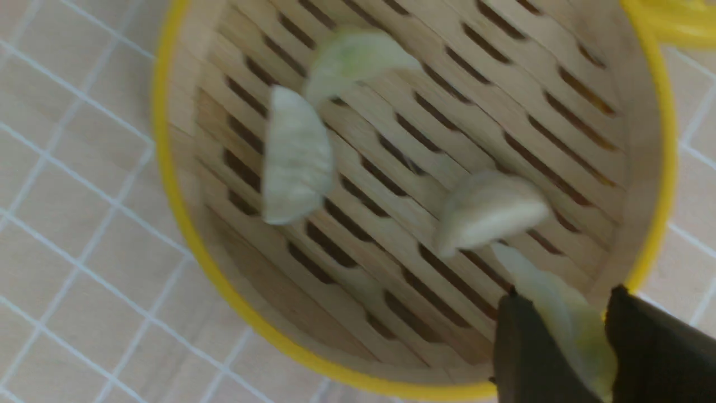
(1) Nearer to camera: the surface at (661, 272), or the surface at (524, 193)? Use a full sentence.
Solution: Checking the surface at (661, 272) against the surface at (524, 193), the one with less depth is the surface at (524, 193).
